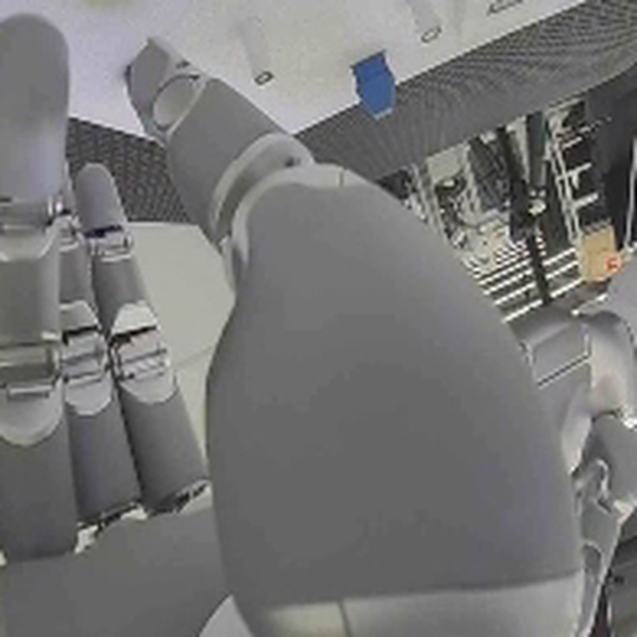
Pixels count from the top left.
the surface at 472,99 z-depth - 40cm
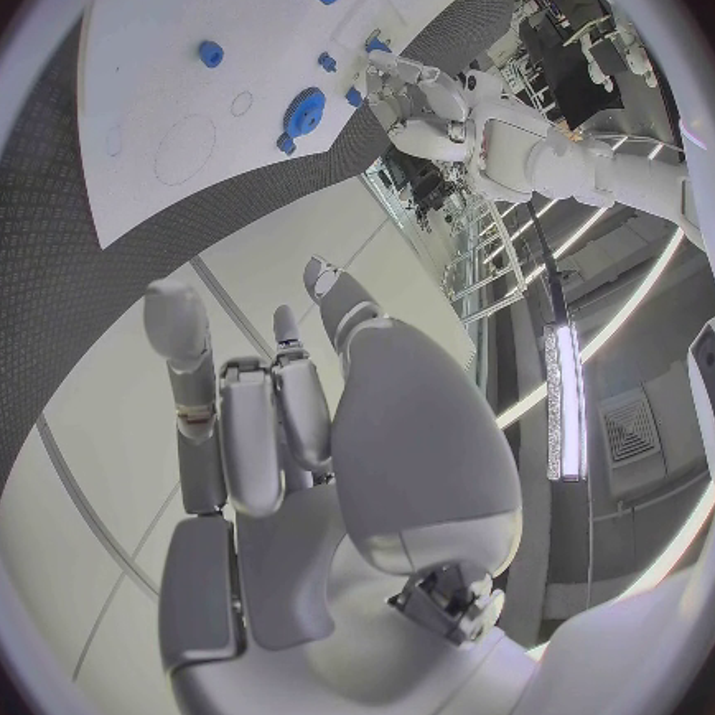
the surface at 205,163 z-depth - 16cm
